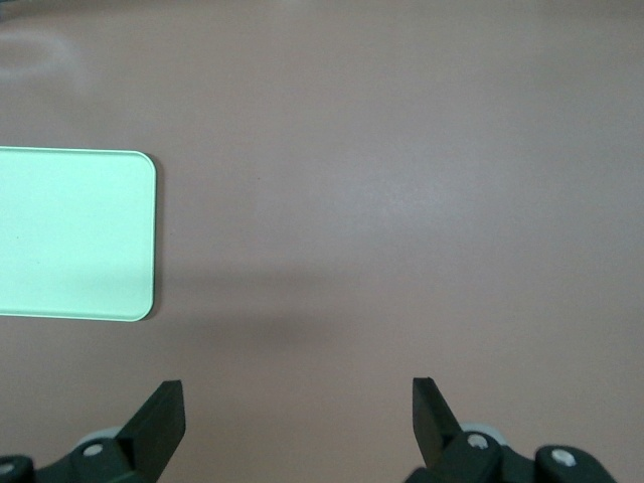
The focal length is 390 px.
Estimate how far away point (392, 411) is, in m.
0.606
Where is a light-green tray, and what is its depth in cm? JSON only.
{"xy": [76, 206], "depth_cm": 60.8}
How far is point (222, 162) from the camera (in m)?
0.602
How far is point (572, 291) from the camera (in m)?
0.589
